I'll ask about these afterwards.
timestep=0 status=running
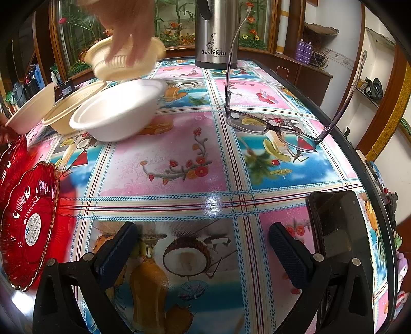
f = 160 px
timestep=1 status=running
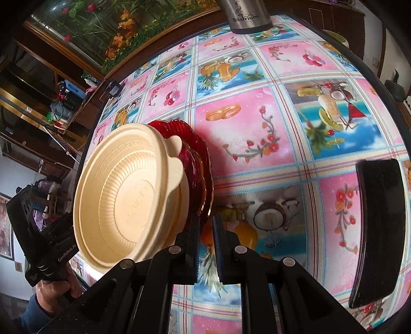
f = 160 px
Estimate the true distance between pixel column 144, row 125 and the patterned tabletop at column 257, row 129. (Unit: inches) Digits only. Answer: 5.3
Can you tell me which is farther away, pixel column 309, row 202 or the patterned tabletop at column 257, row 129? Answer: patterned tabletop at column 257, row 129
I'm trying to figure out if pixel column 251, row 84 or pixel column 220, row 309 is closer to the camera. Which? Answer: pixel column 220, row 309
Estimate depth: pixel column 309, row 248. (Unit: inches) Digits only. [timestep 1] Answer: 4.6
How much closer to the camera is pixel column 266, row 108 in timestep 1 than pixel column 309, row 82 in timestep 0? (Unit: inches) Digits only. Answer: 29.7
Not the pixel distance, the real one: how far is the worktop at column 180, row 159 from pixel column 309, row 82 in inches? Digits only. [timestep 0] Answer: 57.6
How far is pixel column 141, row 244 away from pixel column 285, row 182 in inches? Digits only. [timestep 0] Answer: 5.6
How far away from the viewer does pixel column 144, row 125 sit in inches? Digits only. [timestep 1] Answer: 5.1
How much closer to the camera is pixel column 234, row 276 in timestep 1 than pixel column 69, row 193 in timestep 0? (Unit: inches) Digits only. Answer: 2.6
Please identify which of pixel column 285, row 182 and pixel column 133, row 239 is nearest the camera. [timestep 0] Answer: pixel column 133, row 239
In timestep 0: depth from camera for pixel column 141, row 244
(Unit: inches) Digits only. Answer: 4.2
